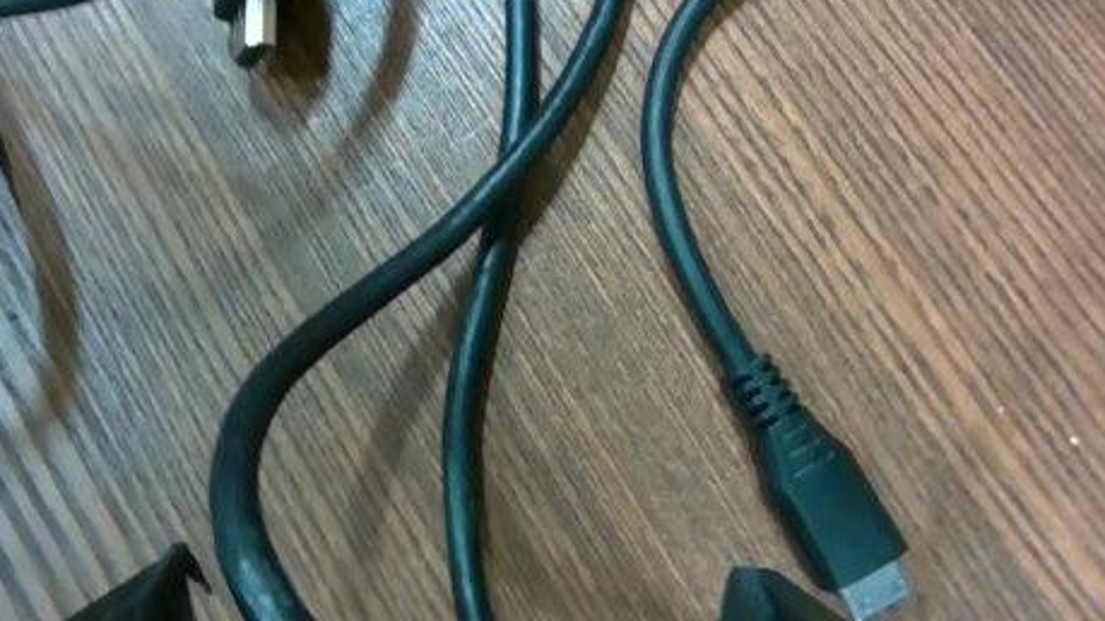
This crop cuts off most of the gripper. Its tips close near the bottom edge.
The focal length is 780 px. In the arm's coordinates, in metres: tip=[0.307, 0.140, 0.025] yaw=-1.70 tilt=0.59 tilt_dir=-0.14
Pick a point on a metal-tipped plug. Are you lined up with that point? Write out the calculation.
Metal-tipped plug: pixel (838, 528)
Where the gripper would land: (466, 565)
Offset right in the picture ≈ 0.059 m
Offset up in the picture ≈ 0.008 m
Picture right, in the arm's axes = (cos(yaw), sin(yaw)) = (cos(-1.70), sin(-1.70)) = (-0.129, -0.992)
Picture up, in the arm's axes = (-sin(yaw), cos(yaw)) = (0.992, -0.129)
Move = offset right × picture right + offset up × picture up = 0.059 × (-0.129, -0.992) + 0.008 × (0.992, -0.129) = (0.000, -0.060) m
Goal = tip + move = (0.307, 0.140) + (0.000, -0.060) = (0.307, 0.080) m
Length of the move = √(0.000² + (-0.060)²) = 0.060 m
Lined up (within 0.02 m)? 0.060 ≥ 0.02, so no
